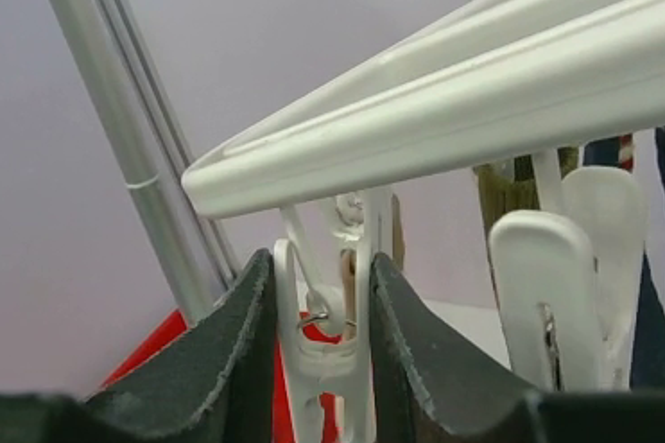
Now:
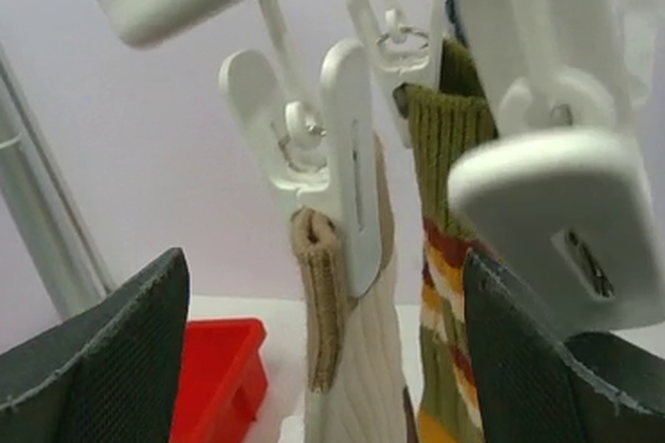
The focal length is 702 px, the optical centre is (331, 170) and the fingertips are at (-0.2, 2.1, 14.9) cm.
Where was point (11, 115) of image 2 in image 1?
[152, 156]
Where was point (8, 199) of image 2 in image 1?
[146, 225]
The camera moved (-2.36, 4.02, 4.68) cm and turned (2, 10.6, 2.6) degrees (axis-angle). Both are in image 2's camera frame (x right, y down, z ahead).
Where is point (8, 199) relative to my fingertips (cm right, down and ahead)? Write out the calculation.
Same point in image 1: (146, 225)
Lens distortion: small
Without the rotation = (146, 225) rotated by (-2, -10.6, -2.6) degrees = (1, 267)
Disparity in y = 267 - 199 = 68 px
Pixels from centre = 267 - 170 = 97 px
Depth = (focal length * move down - pixels from centre * move ahead) / disparity = (702 * 4.02 - 97 * 4.68) / 68 = (2822.04 - 453.96) / 68 = 2368.08 / 68 = 34.8 cm
Right of the camera: about -16.2 cm
Down from the camera: about 1.5 cm
From the fingertips = (right, down, depth) - fingertips = (-16.2, 1.5, 34.8) - (-0.2, 2.1, 14.9) = (-16.0, -0.6, 19.9) cm
Would the fingertips close on that exact spot? no
